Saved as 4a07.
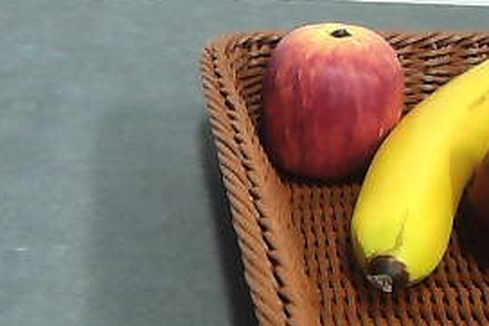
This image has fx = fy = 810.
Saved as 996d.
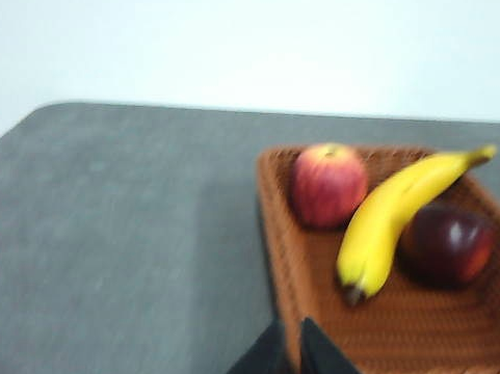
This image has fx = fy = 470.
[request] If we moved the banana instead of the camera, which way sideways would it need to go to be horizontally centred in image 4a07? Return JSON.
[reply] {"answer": "left"}
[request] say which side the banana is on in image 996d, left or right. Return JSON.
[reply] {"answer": "right"}
